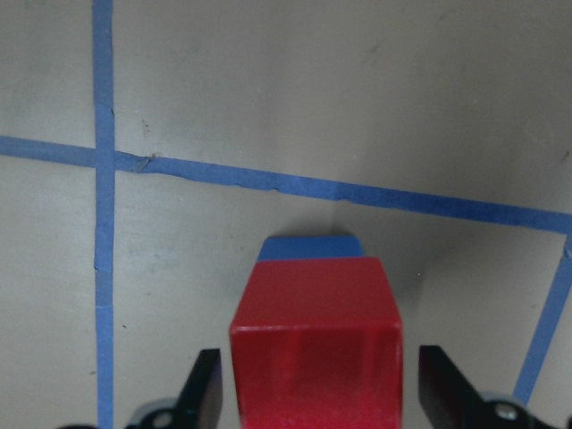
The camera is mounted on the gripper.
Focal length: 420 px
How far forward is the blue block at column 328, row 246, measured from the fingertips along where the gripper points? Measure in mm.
44 mm more.
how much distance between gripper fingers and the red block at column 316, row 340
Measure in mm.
47 mm, roughly.
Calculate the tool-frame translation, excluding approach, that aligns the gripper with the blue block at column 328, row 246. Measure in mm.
The gripper should go 8 mm to the right and 38 mm up.
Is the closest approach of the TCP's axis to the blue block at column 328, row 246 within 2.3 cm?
no
